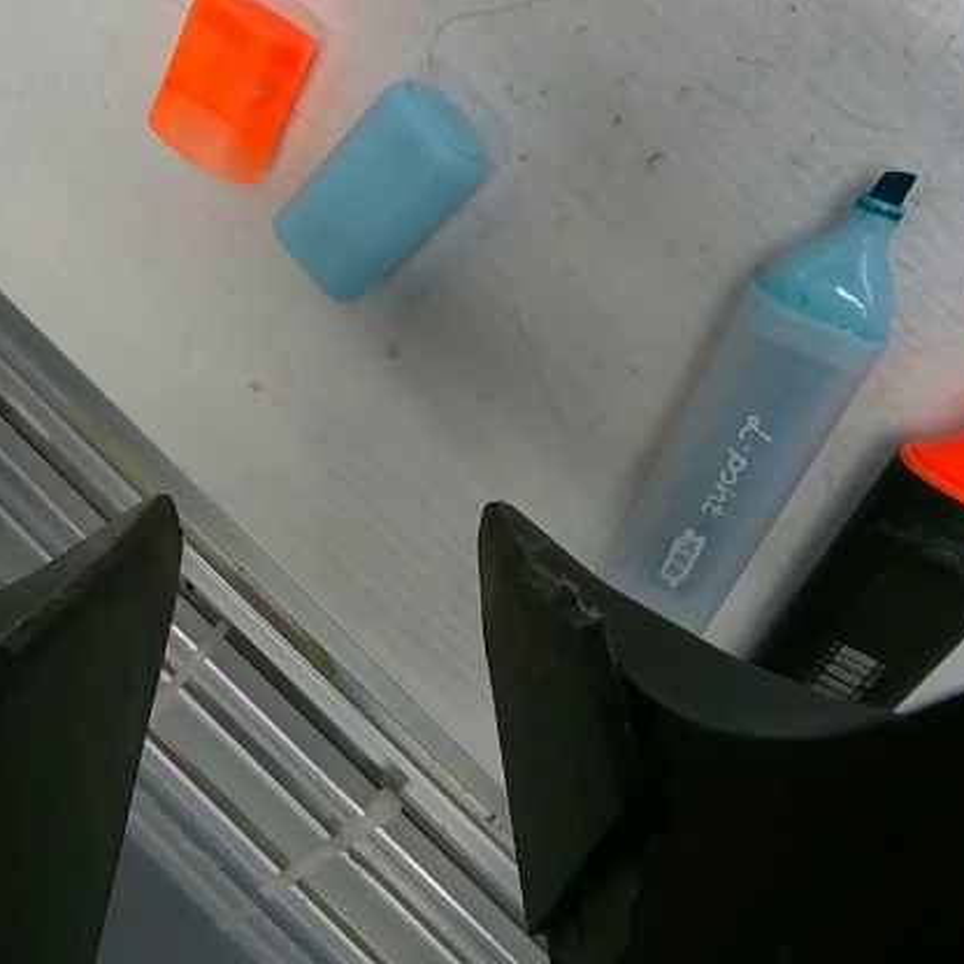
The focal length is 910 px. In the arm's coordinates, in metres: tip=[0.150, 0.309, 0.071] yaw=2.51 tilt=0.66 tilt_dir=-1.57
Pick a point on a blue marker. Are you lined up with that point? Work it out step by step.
Blue marker: pixel (800, 347)
Where the gripper would land if lowered vertically: (448, 410)
Error right in the image ~ 0.067 m
Error up in the image ~ 0.027 m
Image right, in the arm's axes = (cos(yaw), sin(yaw)) = (cos(2.51), sin(2.51)) = (-0.807, 0.590)
Image up, in the arm's axes = (-sin(yaw), cos(yaw)) = (-0.590, -0.807)
Move = error right * image right + error up * image up = 0.067 * (-0.807, 0.590) + 0.027 * (-0.590, -0.807) = (-0.070, 0.018) m
Target = tip + move = (0.150, 0.309) + (-0.070, 0.018) = (0.080, 0.327) m
Distance to move = sqrt((-0.070)**2 + 0.018**2) = 0.072 m
Lined up (within 0.02 m)? 0.072 >= 0.02, so no
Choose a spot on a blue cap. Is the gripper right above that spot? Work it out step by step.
Blue cap: pixel (407, 163)
Where the gripper would land if lowered vertically: (448, 410)
Error right in the image ~ -0.002 m
Error up in the image ~ 0.053 m
Image right, in the arm's axes = (cos(yaw), sin(yaw)) = (cos(2.51), sin(2.51)) = (-0.807, 0.590)
Image up, in the arm's axes = (-sin(yaw), cos(yaw)) = (-0.590, -0.807)
Move = error right * image right + error up * image up = -0.002 * (-0.807, 0.590) + 0.053 * (-0.590, -0.807) = (-0.030, -0.044) m
Target = tip + move = (0.150, 0.309) + (-0.030, -0.044) = (0.120, 0.265) m
Distance to move = sqrt((-0.030)**2 + (-0.044)**2) = 0.053 m
Lined up (within 0.02 m)? 0.053 >= 0.02, so no
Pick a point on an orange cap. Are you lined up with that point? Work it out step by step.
Orange cap: pixel (238, 63)
Where the gripper would land if lowered vertically: (448, 410)
Error right in the image ~ -0.040 m
Error up in the image ~ 0.070 m
Image right, in the arm's axes = (cos(yaw), sin(yaw)) = (cos(2.51), sin(2.51)) = (-0.807, 0.590)
Image up, in the arm's axes = (-sin(yaw), cos(yaw)) = (-0.590, -0.807)
Move = error right * image right + error up * image up = -0.040 * (-0.807, 0.590) + 0.070 * (-0.590, -0.807) = (-0.009, -0.080) m
Target = tip + move = (0.150, 0.309) + (-0.009, -0.080) = (0.141, 0.229) m
Distance to move = sqrt((-0.009)**2 + (-0.080)**2) = 0.081 m
Lined up (within 0.02 m)? 0.081 >= 0.02, so no
